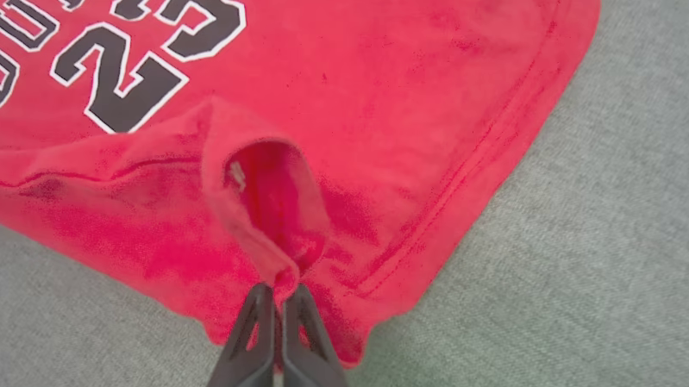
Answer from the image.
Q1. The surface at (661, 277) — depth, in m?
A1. 0.147m.

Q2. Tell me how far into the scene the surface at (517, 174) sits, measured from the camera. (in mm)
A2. 168mm.

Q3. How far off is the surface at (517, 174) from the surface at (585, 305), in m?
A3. 0.051m.

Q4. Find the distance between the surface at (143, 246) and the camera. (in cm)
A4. 13.9cm.

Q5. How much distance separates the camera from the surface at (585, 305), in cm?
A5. 14.3cm.

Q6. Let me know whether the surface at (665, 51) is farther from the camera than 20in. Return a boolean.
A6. False

